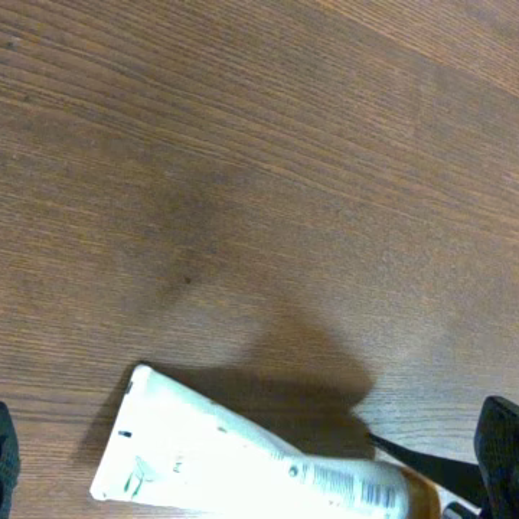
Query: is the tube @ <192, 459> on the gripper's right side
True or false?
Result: false
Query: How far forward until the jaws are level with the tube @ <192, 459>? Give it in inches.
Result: 4.9
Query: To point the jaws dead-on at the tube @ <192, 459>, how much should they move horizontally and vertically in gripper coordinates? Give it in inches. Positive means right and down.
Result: [-1.3, 6.1]
